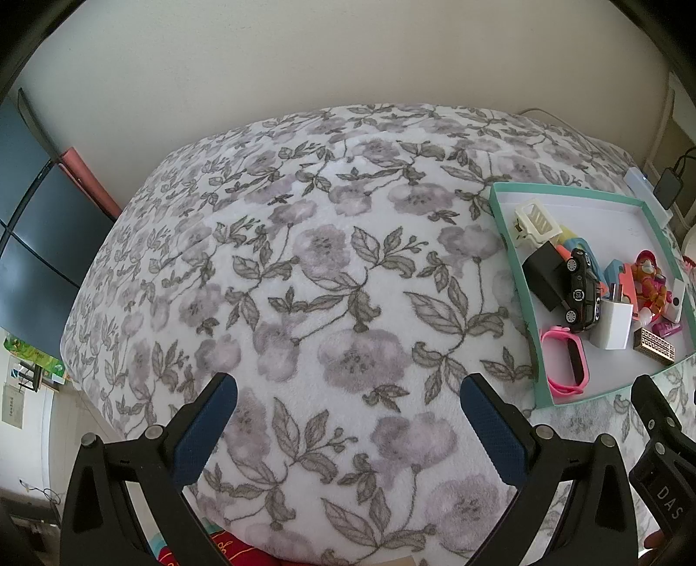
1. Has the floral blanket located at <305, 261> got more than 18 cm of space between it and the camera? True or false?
True.
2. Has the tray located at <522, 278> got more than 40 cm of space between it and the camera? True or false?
False.
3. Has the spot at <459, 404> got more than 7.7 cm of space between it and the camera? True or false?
True.
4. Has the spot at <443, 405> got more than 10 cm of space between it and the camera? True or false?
True.
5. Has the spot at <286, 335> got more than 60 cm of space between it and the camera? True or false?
False.
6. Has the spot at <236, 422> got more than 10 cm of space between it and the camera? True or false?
True.
